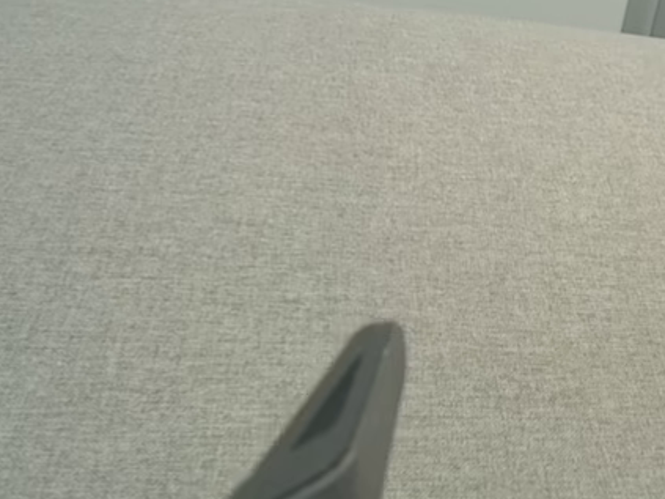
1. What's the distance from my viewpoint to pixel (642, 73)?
In this image, the depth of pixel (642, 73) is roughly 373mm.
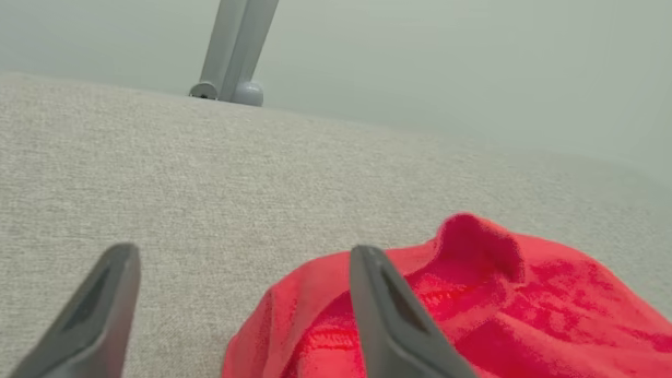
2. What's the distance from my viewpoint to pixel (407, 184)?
In this image, the depth of pixel (407, 184) is roughly 345mm.
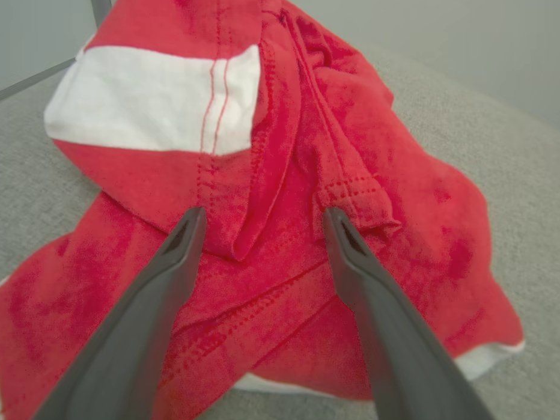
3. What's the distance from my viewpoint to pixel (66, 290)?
In this image, the depth of pixel (66, 290) is roughly 86mm.
